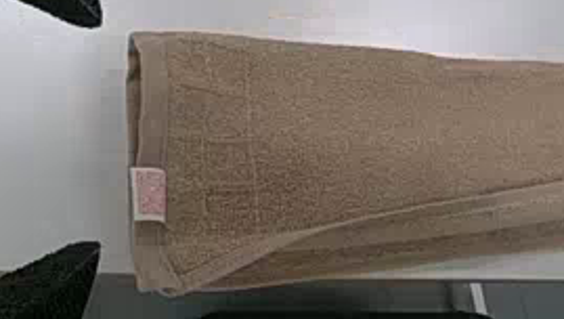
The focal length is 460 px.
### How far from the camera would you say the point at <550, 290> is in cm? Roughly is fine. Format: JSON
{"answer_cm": 128}

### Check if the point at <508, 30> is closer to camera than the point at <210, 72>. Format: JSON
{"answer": false}

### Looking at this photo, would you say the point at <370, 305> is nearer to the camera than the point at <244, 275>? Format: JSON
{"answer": false}

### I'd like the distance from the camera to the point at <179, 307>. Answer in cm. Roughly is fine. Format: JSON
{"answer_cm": 99}

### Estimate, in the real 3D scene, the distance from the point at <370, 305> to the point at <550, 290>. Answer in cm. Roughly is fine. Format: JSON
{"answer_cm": 57}

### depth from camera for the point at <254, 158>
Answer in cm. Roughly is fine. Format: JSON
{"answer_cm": 28}

